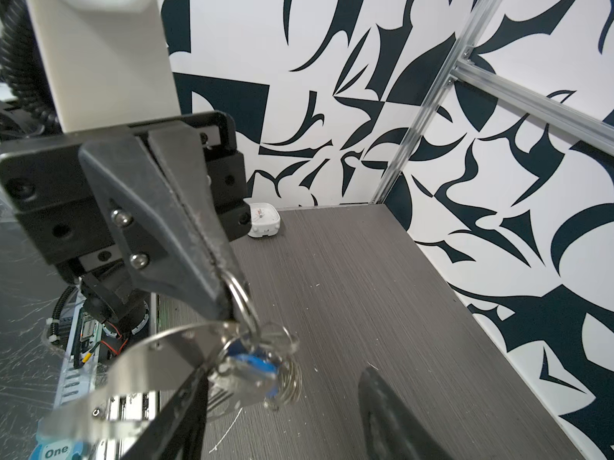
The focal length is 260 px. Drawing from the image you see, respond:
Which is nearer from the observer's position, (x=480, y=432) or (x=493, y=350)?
(x=480, y=432)

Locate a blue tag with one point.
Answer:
(255, 364)

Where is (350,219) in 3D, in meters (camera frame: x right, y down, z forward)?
(0.131, -0.028, 0.815)

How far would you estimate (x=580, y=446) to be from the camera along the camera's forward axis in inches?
21.34

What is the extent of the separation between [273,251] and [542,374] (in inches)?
24.92

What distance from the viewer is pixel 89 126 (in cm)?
10.6

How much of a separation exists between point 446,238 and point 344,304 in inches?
15.00

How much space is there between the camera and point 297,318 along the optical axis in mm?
529

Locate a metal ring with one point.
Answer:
[241,294]

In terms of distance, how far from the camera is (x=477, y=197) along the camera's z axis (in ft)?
2.263

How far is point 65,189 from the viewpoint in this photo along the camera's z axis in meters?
0.091

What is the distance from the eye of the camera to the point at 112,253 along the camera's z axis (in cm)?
12.1

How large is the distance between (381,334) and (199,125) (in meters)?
0.546

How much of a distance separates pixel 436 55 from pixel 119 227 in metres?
0.822

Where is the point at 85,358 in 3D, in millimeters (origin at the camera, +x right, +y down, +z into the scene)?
(-320, 175, 343)

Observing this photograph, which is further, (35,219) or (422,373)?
(422,373)

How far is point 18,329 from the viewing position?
363 mm

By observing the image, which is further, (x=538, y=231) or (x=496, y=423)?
(x=538, y=231)

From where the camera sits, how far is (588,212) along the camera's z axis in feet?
1.725
